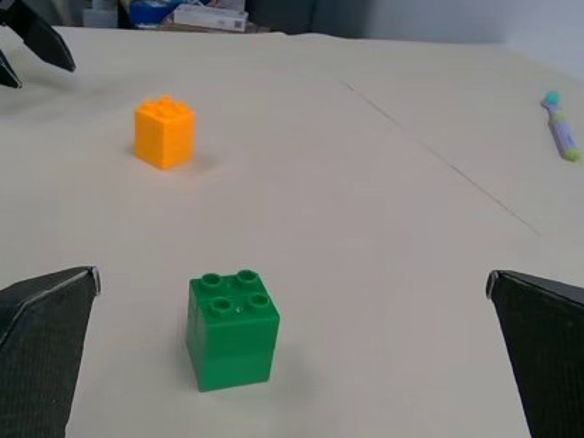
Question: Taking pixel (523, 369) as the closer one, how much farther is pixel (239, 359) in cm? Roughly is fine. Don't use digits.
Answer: thirteen centimetres

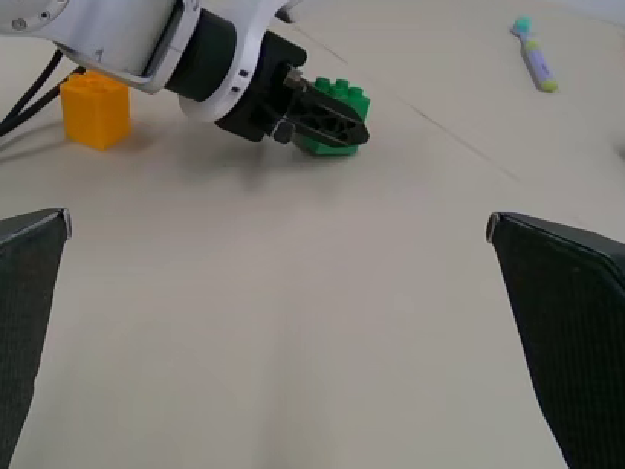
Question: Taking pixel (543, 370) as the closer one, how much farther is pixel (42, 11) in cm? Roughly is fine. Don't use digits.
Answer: sixteen centimetres

